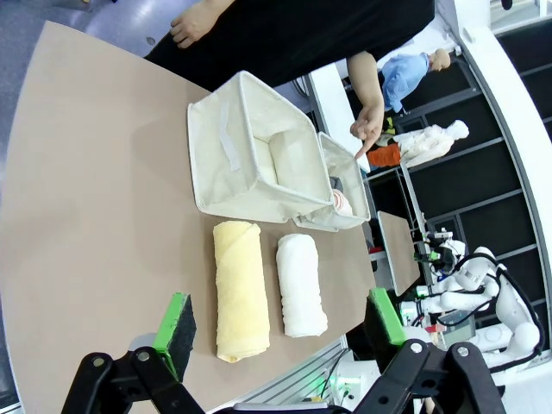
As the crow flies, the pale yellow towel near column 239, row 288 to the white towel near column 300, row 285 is 17.6 cm.
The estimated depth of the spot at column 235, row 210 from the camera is 54.3 cm.
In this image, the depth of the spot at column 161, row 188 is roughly 45.7 cm.
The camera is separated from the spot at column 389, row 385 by 7.9 cm.
